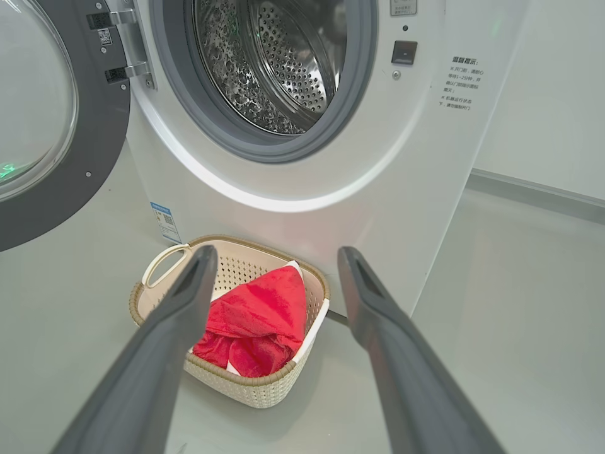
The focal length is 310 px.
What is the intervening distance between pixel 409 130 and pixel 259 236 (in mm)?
284

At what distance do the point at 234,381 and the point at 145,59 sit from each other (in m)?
0.473

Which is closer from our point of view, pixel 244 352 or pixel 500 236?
pixel 244 352

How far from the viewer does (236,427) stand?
0.415 meters

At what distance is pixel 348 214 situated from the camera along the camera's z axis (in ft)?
1.408

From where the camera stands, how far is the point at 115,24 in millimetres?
415

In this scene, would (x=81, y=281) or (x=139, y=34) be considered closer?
(x=139, y=34)

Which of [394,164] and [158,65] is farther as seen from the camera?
[158,65]

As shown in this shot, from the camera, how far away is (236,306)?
1.404 ft

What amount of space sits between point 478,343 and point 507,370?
56 mm

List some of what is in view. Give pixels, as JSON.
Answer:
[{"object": "drum", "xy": [291, 69]}]

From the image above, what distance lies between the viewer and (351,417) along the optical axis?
44.0cm

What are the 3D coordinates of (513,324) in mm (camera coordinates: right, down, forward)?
(385, 179, 591)

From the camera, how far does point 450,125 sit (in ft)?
1.068

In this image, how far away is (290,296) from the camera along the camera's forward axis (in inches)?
17.27

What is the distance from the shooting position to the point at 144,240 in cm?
75.0

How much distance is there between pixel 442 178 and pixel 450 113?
6.8 cm

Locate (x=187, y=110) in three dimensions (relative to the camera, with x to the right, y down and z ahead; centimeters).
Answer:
(-17.8, -18.0, 47.7)
